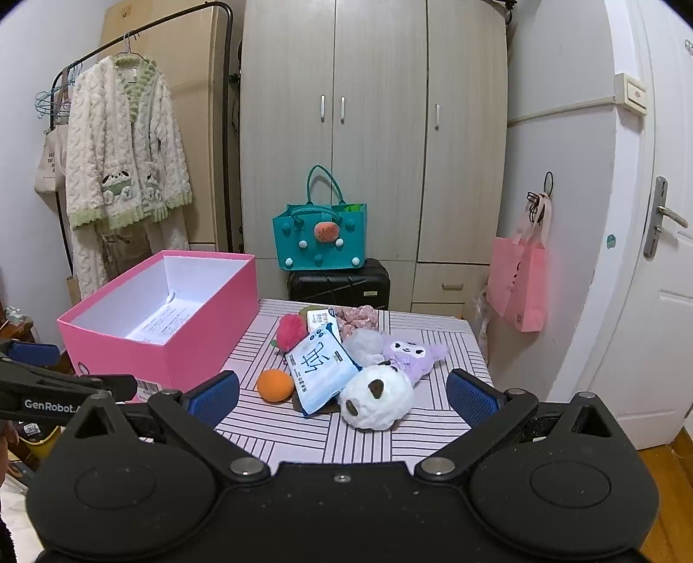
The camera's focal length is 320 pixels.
The camera sees the blue-and-white tissue pack near (321, 368) at a depth of 37.0 cm.
In this image, the depth of the surface at (558, 72) is roughly 62.9 cm.
The panda plush near (375, 403) lies at roughly 30.4 cm from the camera.
Ranking the pink floral scrunchie near (362, 318) and the orange ball near (275, 386) by depth, the farther comes out as the pink floral scrunchie.
Of the surface at (266, 162) and the purple plush near (412, 353), the more distant from the viewpoint is the surface at (266, 162).
Ranking the surface at (470, 228) and the red fuzzy toy near (291, 330) by depth, the farther comes out as the surface at (470, 228).
The surface at (418, 513) is at a depth of 4.8 cm.
